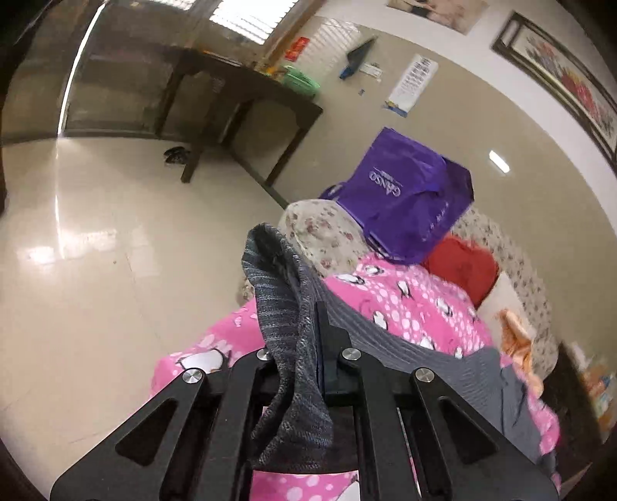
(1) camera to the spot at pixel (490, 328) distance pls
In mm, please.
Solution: That's 717 millimetres.
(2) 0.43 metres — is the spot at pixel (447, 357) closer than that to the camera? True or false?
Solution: true
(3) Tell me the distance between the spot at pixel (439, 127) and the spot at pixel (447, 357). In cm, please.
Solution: Estimated: 146.6 centimetres.
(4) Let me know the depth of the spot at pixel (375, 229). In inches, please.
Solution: It's 24.3 inches away.
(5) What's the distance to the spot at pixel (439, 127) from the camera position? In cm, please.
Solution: 117.5 centimetres, roughly.
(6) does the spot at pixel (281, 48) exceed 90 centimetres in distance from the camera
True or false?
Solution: true
